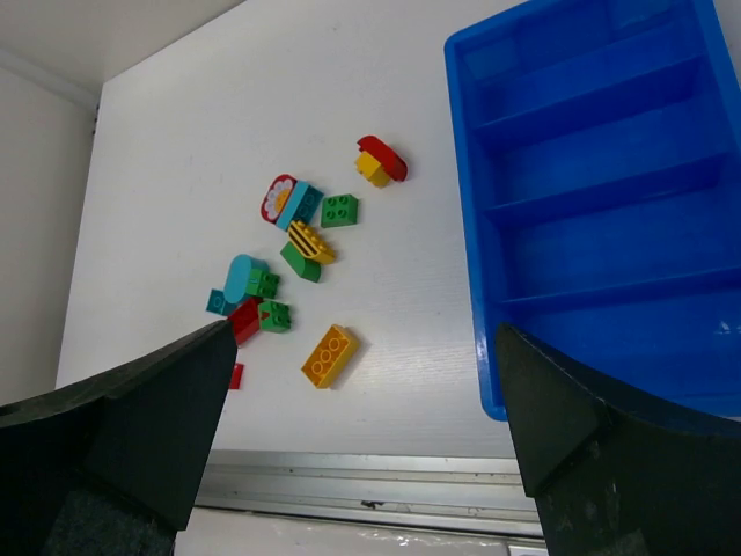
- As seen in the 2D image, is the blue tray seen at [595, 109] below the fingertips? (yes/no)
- no
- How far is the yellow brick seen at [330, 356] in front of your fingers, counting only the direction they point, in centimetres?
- 16.2 centimetres
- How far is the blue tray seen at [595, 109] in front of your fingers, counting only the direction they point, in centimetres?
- 28.2 centimetres
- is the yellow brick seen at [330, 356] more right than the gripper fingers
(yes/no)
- no
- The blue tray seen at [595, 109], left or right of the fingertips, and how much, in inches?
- right by 7.5 inches
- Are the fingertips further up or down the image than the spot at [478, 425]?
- up
